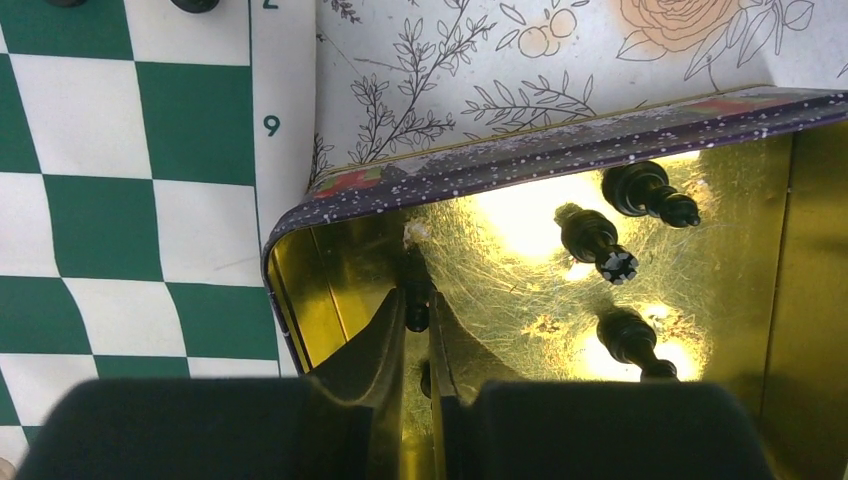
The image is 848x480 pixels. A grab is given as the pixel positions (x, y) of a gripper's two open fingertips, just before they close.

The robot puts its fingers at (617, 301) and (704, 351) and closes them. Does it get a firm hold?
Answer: No

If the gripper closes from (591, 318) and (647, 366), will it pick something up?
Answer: Yes

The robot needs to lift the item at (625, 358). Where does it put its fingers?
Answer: [[600, 311], [650, 361]]

